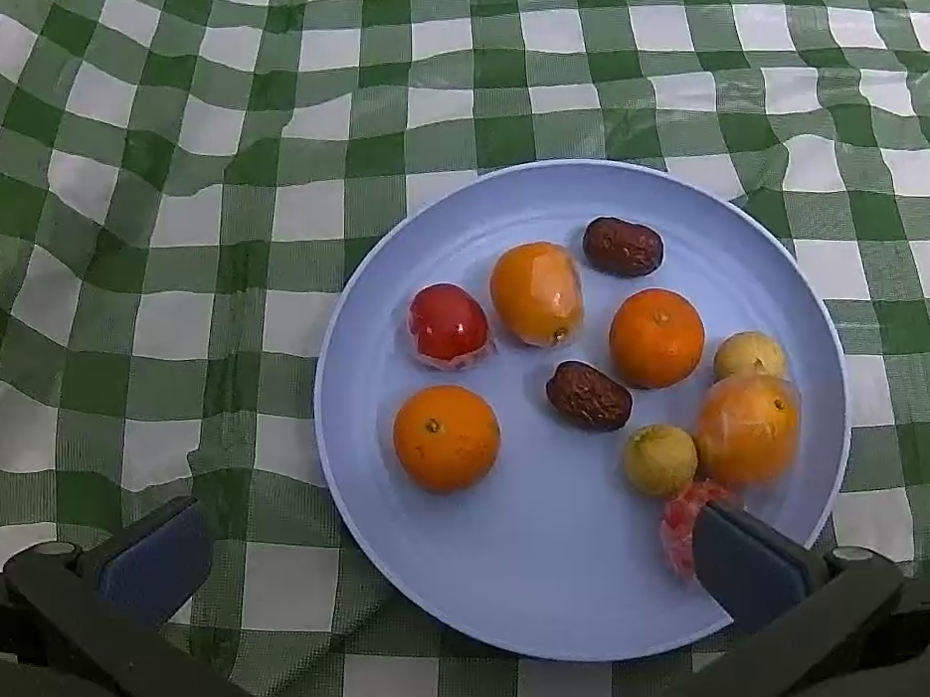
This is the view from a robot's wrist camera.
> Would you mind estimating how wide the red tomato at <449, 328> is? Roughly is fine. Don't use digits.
one inch
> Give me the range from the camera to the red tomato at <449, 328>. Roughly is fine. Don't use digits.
eleven inches
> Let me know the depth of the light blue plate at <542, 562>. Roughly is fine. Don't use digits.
ten inches
